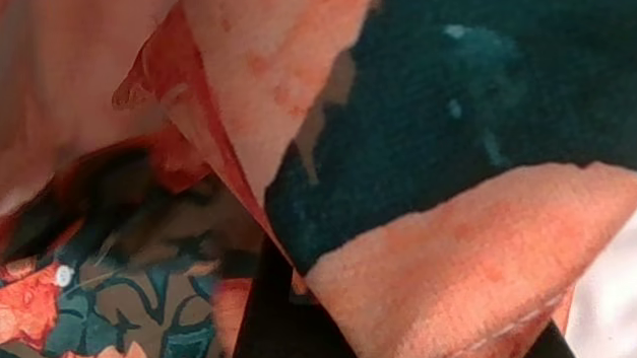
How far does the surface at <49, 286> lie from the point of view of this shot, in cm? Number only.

39

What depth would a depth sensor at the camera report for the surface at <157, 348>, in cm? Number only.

37

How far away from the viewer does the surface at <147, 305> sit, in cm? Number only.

38

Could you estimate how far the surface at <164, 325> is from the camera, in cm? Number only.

38

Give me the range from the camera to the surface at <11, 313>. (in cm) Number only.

39

